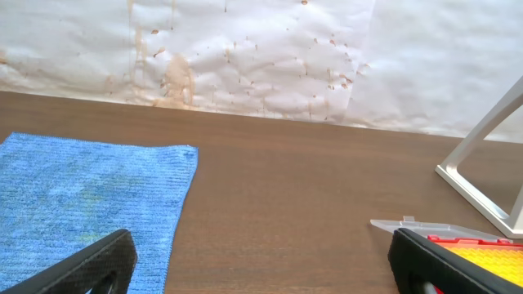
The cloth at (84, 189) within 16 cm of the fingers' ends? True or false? false
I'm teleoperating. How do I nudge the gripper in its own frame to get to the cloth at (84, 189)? 23.5 cm to the left, then 12.5 cm down, then 19.4 cm forward
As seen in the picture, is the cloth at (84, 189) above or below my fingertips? above
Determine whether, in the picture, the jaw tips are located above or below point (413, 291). above
